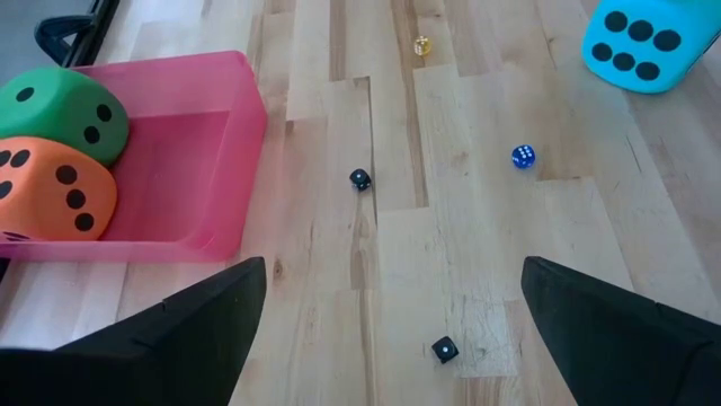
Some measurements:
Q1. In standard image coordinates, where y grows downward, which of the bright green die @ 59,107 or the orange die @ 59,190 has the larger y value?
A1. the orange die

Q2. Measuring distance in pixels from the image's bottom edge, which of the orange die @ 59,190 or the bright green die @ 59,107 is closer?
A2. the orange die

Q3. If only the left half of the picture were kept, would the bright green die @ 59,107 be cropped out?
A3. no

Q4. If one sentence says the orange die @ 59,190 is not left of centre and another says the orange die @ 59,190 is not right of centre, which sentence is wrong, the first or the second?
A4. the first

